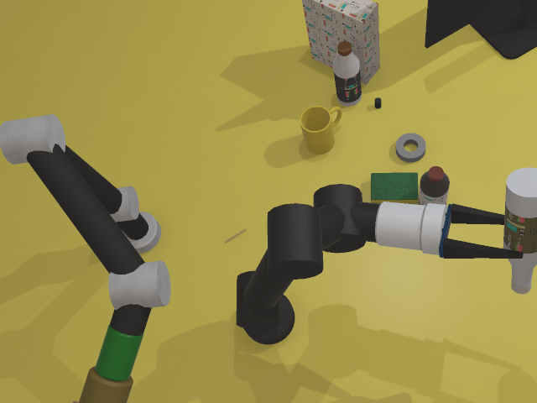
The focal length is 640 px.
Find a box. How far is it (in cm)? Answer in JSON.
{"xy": [344, 27], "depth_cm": 139.8}
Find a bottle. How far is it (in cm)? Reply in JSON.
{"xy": [521, 226], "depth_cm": 89.8}
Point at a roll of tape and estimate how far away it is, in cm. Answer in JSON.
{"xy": [409, 154], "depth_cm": 141.2}
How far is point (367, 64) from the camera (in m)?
1.48
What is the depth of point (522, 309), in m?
1.24
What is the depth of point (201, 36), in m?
1.69
